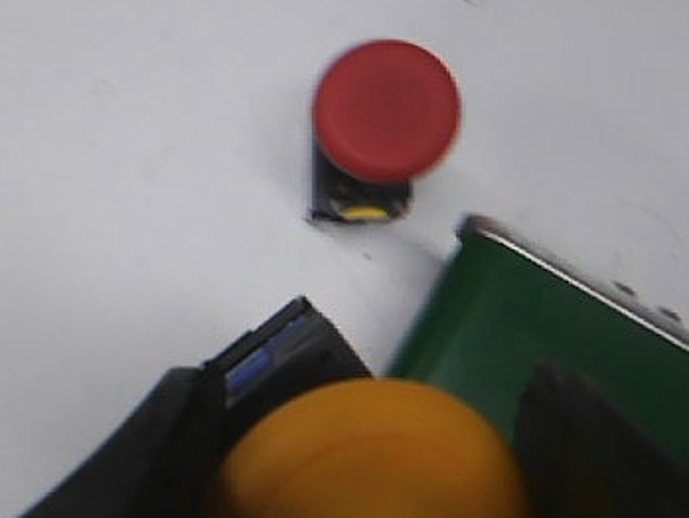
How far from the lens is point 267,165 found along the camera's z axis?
0.309 m

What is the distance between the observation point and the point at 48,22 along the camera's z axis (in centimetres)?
30.7

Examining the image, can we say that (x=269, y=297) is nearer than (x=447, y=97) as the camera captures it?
No

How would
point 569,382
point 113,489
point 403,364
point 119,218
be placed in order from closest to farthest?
1. point 113,489
2. point 569,382
3. point 403,364
4. point 119,218

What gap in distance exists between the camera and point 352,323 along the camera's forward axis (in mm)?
305

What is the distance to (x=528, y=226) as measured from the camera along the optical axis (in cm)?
31.7

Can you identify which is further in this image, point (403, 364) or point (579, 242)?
point (579, 242)

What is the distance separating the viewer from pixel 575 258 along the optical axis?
0.317 m

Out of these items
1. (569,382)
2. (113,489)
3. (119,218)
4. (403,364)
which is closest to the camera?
(113,489)

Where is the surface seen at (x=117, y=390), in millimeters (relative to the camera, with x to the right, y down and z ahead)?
(-67, 39, 293)

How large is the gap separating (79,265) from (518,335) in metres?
0.137

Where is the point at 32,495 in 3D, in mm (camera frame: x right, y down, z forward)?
(-89, 67, 286)

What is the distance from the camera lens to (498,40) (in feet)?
1.066

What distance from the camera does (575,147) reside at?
323 mm

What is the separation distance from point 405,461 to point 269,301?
0.648 ft

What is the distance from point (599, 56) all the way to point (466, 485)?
0.825 ft

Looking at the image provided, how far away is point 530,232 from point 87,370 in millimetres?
145

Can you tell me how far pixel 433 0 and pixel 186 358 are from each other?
0.144m

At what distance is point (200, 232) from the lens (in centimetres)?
30.3

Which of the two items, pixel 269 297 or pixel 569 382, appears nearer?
pixel 569 382

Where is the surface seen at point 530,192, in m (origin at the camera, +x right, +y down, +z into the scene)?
(0.062, -0.022, 0.319)

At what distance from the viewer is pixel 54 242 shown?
29.8 centimetres

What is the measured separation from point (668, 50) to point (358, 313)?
0.143 metres
